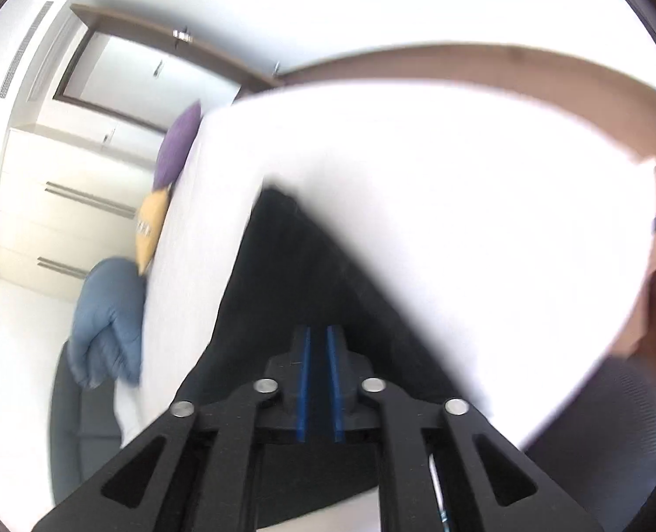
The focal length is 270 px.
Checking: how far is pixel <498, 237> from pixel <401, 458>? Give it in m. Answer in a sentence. That's roughly 0.108 m.
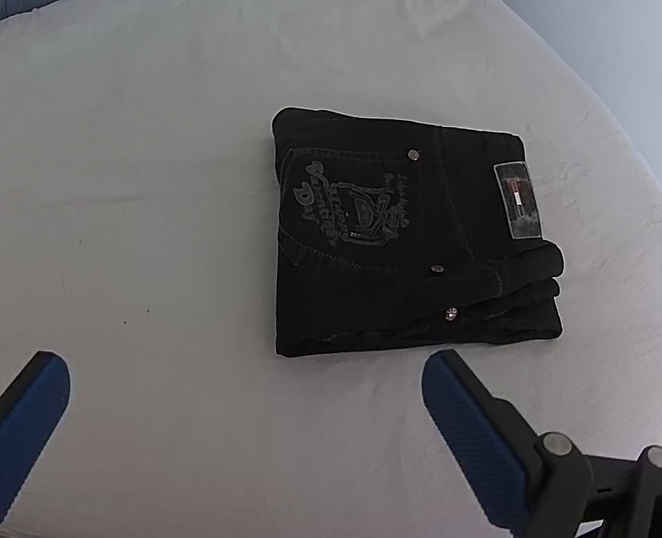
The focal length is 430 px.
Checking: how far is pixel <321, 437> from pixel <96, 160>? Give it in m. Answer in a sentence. That's roughly 0.365 m.
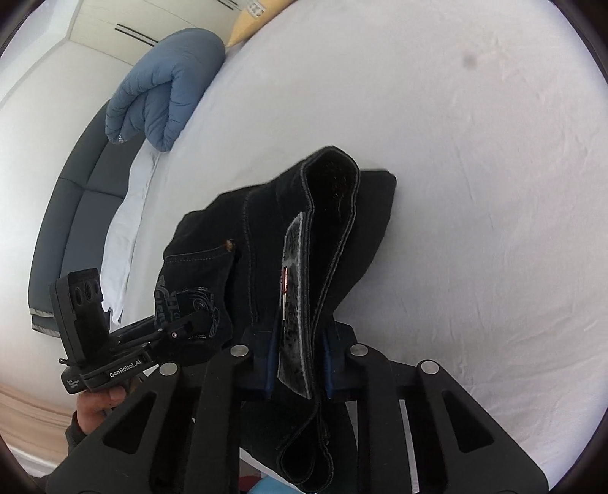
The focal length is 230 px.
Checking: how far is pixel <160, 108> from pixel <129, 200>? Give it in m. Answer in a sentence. That's roughly 0.520 m.
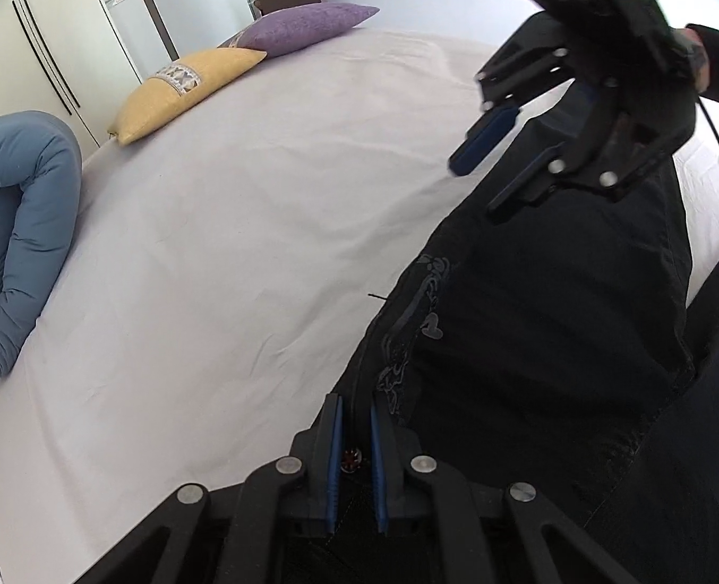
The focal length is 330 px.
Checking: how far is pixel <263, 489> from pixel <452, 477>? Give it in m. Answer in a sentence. That's roughly 0.045 m.
